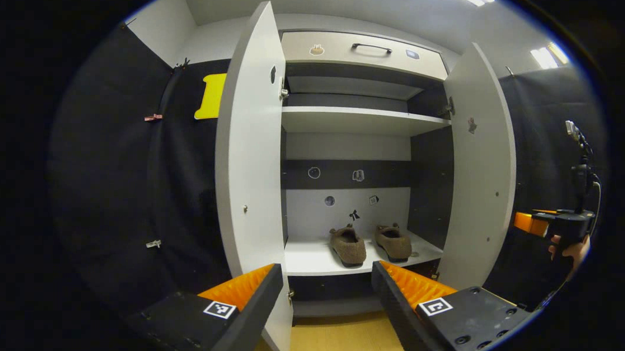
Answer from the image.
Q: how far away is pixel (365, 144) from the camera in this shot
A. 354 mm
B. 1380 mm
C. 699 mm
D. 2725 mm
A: C
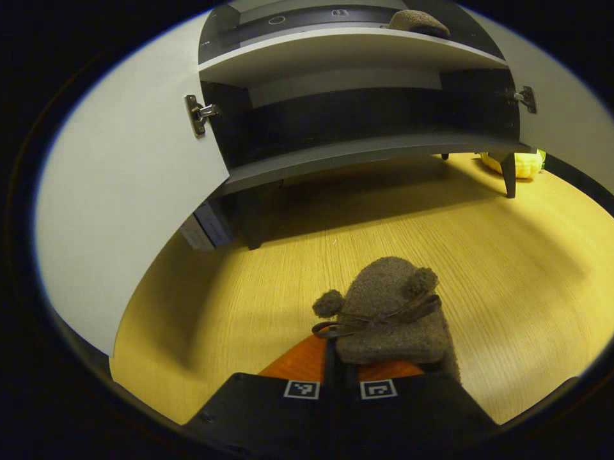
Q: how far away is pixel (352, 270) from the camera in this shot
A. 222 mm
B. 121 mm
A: A
